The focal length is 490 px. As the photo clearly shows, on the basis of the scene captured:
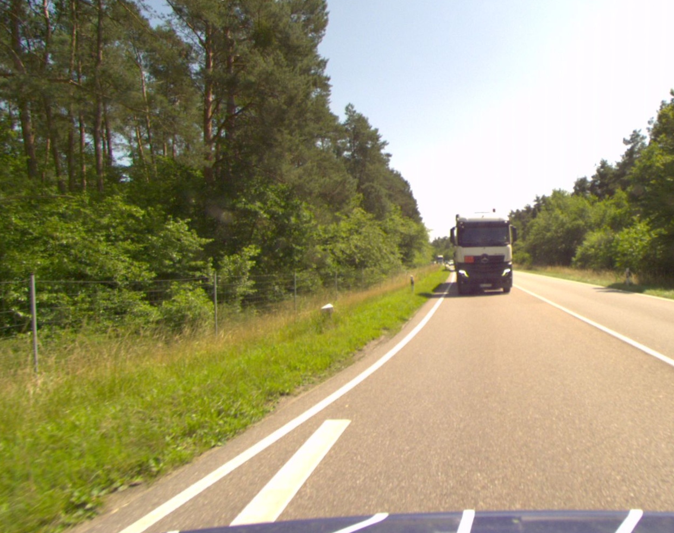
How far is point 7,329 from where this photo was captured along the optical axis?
14529 mm

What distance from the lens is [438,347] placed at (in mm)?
9282

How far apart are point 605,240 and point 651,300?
29763mm

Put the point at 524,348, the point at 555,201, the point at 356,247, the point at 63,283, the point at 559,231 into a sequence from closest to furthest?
the point at 524,348 → the point at 63,283 → the point at 356,247 → the point at 559,231 → the point at 555,201

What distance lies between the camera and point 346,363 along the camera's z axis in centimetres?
834

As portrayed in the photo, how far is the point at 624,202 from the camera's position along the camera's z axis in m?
42.4

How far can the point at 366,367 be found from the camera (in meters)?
8.09

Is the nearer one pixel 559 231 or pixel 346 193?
pixel 346 193

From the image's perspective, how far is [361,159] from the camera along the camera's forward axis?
63.3 metres

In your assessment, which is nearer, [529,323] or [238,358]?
[238,358]

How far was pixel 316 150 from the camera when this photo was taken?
30.2m

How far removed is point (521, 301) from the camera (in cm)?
1765

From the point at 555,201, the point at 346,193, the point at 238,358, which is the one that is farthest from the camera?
the point at 555,201

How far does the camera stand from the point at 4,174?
18055mm

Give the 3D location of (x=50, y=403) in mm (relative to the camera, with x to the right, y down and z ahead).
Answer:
(-2875, 1456, 6283)

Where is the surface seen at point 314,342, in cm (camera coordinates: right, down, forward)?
(-32, 149, 1018)

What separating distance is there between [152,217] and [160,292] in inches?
101

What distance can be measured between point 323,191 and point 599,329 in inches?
668

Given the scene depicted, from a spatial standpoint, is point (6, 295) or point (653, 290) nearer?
point (6, 295)

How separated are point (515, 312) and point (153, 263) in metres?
11.9

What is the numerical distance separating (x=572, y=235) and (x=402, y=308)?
51.0 metres

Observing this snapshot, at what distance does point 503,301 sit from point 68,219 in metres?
14.4

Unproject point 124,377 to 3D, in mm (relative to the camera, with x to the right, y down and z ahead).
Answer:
(-2539, 1419, 7272)
